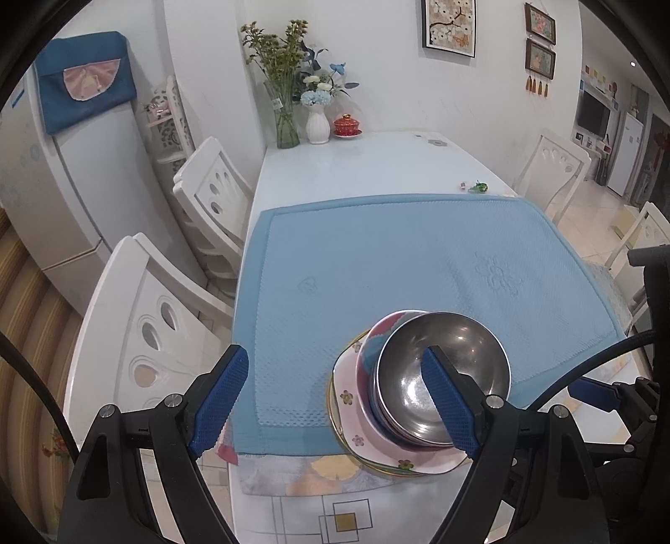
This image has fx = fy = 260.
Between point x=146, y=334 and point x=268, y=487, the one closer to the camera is point x=268, y=487.
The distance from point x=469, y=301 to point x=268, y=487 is 15 inches.
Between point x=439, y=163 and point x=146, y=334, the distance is 34 inches.
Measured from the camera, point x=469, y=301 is 14 inches away.
